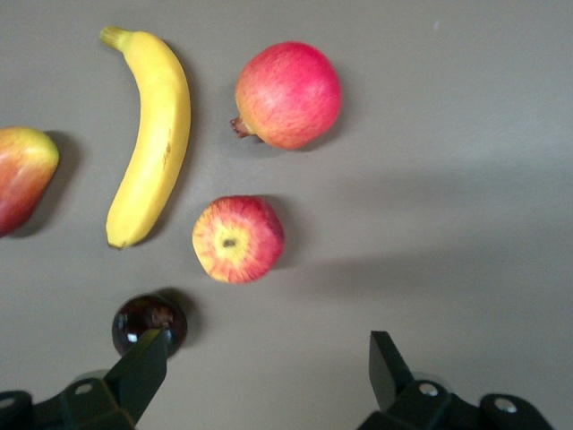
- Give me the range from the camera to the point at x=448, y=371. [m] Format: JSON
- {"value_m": 0.311}
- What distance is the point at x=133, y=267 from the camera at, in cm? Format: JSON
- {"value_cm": 32.7}
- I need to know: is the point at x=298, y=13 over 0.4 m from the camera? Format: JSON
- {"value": false}
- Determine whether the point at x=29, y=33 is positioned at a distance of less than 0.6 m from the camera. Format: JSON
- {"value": true}
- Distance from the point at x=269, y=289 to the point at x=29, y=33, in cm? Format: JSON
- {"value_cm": 31.9}
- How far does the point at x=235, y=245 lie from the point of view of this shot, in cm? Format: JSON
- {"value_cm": 25.2}
